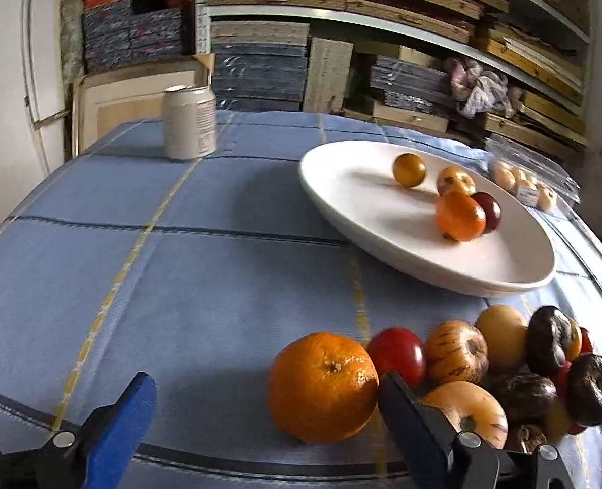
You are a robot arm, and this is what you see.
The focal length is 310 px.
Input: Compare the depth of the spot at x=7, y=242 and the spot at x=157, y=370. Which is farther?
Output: The spot at x=7, y=242 is more distant.
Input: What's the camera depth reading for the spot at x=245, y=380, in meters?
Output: 0.140 m.
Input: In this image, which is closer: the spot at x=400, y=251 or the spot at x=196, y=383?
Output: Looks like the spot at x=196, y=383.
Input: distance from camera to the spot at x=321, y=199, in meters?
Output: 0.215 m from the camera.
